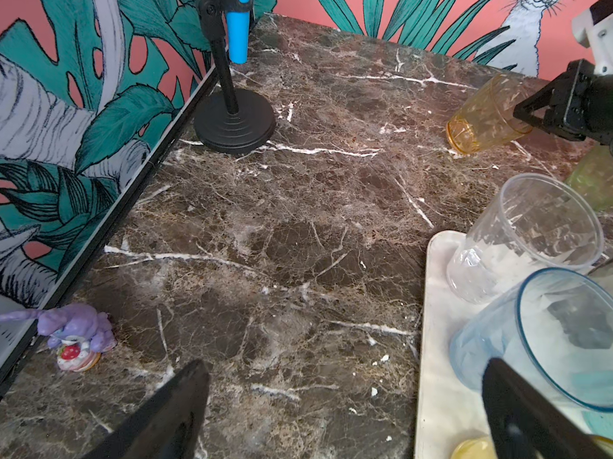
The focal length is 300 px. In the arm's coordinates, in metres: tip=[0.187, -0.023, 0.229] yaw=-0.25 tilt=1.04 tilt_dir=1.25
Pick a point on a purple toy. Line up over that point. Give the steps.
Purple toy: pixel (73, 322)
Spot straight below the gripper: (309, 399)
Gap right in the image: about -0.198 m
Gap up in the image: about 0.051 m
Image right, in the arm's axes = (cos(yaw), sin(yaw)) = (cos(-0.25), sin(-0.25)) = (0.969, -0.247)
Image up, in the arm's axes = (-sin(yaw), cos(yaw)) = (0.247, 0.969)
Move = gap right * image right + gap up * image up = -0.198 * (0.969, -0.247) + 0.051 * (0.247, 0.969) = (-0.179, 0.098) m
New position = tip + move = (0.187, -0.023) + (-0.179, 0.098) = (0.008, 0.075) m
Distance to move = sqrt((-0.179)^2 + 0.098^2) = 0.204 m
Lined up before the move (within 0.02 m)? 0.204 >= 0.02, so no
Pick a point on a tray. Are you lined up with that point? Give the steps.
Tray: pixel (452, 416)
Spot straight below the gripper: (309, 399)
Gap right in the image: about 0.136 m
Gap up in the image: about -0.015 m
Image right, in the arm's axes = (cos(yaw), sin(yaw)) = (cos(-0.25), sin(-0.25)) = (0.969, -0.247)
Image up, in the arm's axes = (-sin(yaw), cos(yaw)) = (0.247, 0.969)
Move = gap right * image right + gap up * image up = 0.136 * (0.969, -0.247) + (-0.015) * (0.247, 0.969) = (0.128, -0.048) m
New position = tip + move = (0.187, -0.023) + (0.128, -0.048) = (0.315, -0.071) m
Distance to move = sqrt(0.128^2 + (-0.048)^2) = 0.137 m
Lined up (within 0.02 m)? 0.137 >= 0.02, so no
